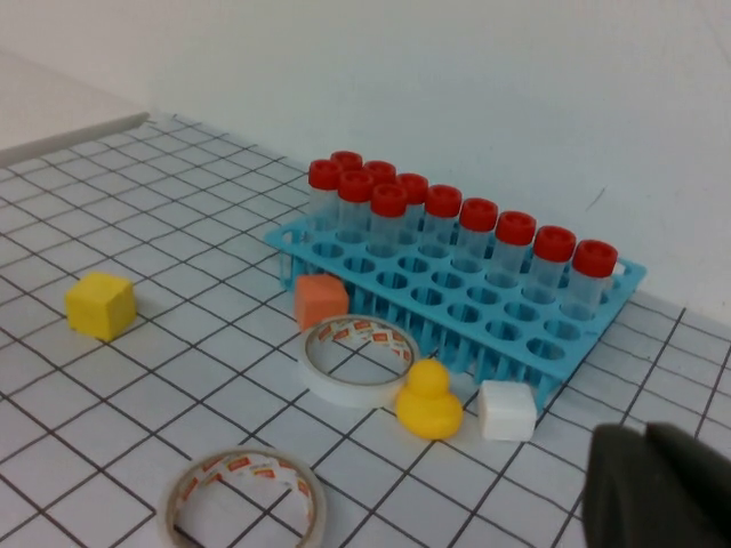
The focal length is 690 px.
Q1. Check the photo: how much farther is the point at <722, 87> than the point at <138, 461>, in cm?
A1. approx. 13.9 centimeters

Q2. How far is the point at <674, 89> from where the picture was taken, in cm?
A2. approx. 55.6 centimeters

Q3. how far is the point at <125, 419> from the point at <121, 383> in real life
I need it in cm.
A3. approx. 3.4 centimeters

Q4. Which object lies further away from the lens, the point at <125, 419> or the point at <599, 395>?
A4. the point at <599, 395>

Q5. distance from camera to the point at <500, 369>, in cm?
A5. approx. 47.5 centimeters

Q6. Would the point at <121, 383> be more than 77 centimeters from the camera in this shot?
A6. no

